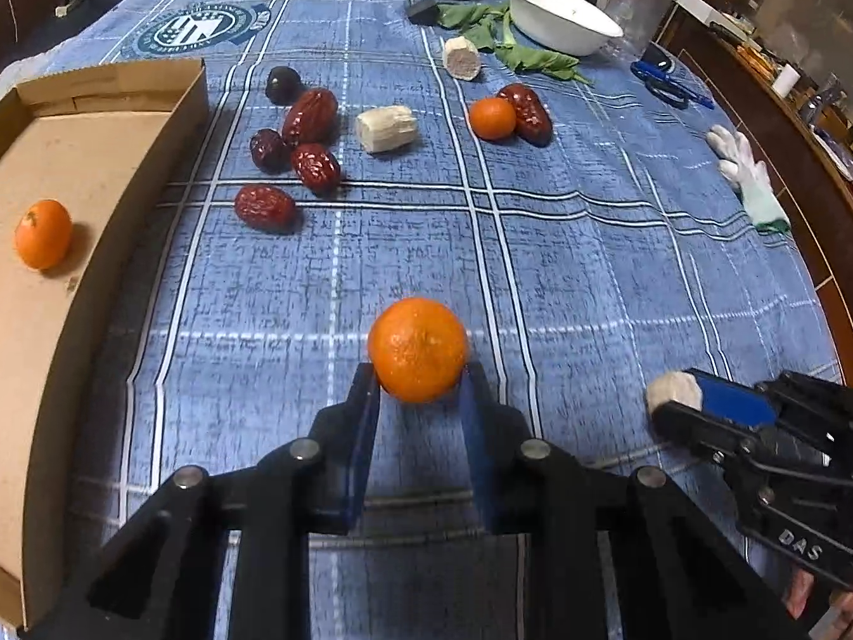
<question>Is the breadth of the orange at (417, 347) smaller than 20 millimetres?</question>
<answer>nope</answer>
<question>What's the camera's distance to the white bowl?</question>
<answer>The white bowl sits about 313 millimetres away.</answer>
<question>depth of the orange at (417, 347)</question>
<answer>Estimated at 113 millimetres.</answer>
